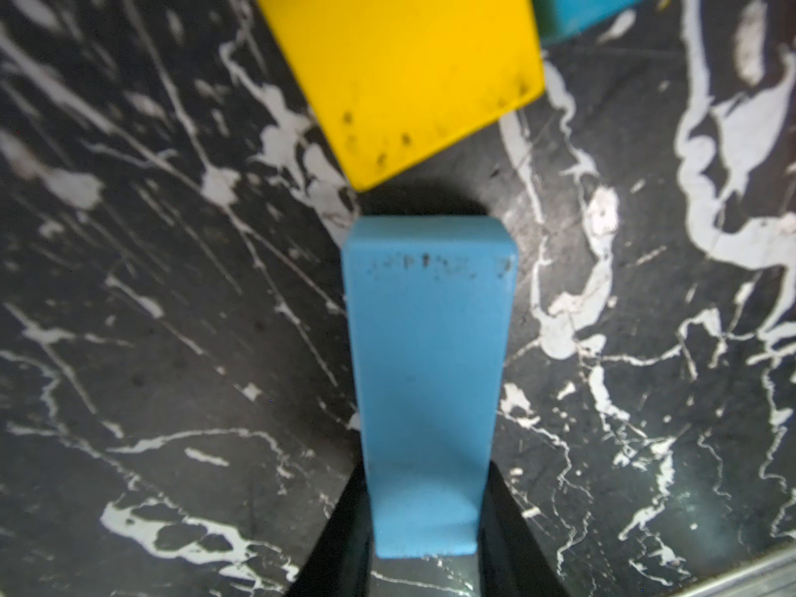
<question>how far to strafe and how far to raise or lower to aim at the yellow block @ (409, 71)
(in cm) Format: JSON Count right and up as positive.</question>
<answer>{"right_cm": -0.2, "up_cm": 9.2}</answer>
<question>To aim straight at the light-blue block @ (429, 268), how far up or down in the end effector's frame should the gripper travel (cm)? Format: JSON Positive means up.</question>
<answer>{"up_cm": 6.7}</answer>
